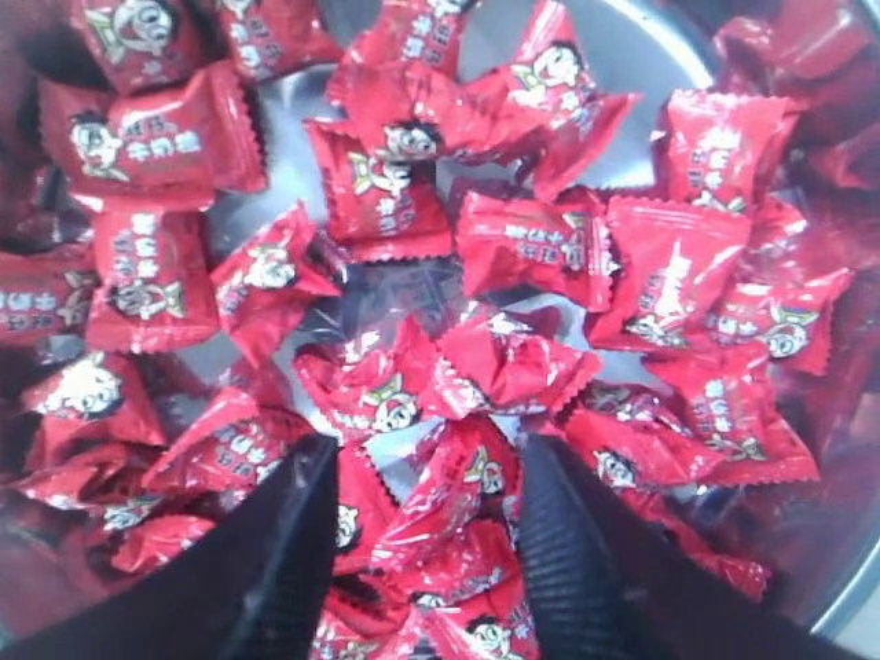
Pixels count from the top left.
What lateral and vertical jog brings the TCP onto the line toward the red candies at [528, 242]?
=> 21 millimeters right, then 32 millimeters up
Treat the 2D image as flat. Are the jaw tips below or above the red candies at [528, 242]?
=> below
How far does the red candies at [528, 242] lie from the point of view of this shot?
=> 149 millimeters
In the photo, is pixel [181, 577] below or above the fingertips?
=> below
